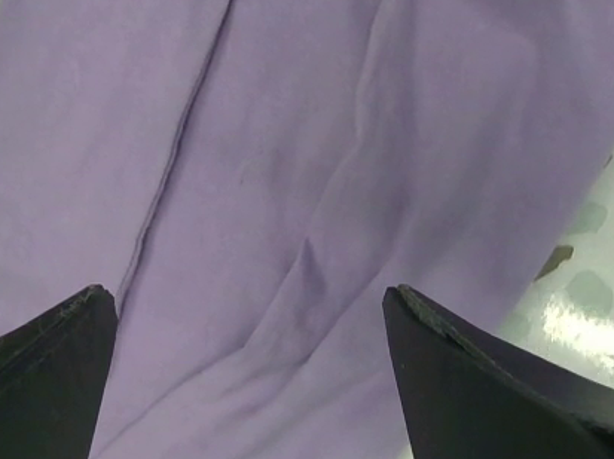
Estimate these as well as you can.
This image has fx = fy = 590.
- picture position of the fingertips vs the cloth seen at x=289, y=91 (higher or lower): Lower.
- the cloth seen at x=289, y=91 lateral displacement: Right: 1.5 cm.
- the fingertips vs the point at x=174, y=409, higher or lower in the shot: Higher.
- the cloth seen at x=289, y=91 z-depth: 22.2 cm.
